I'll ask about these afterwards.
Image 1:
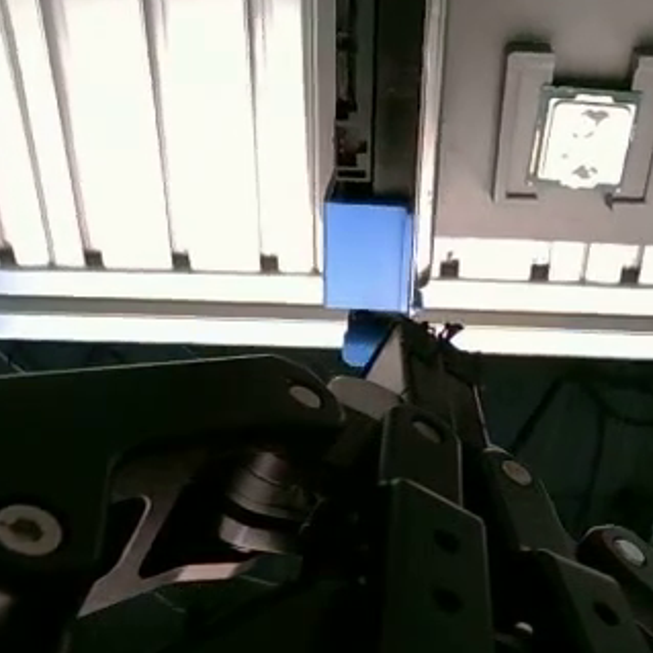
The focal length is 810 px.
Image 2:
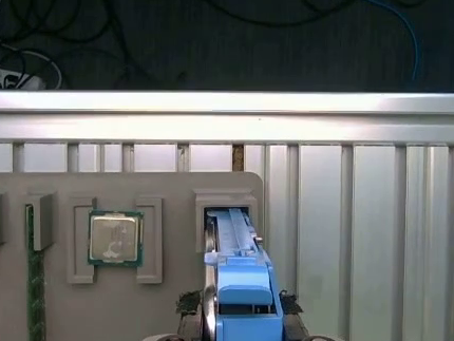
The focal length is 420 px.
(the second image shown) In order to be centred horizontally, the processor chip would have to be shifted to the right.
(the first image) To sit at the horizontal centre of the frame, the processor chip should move left.
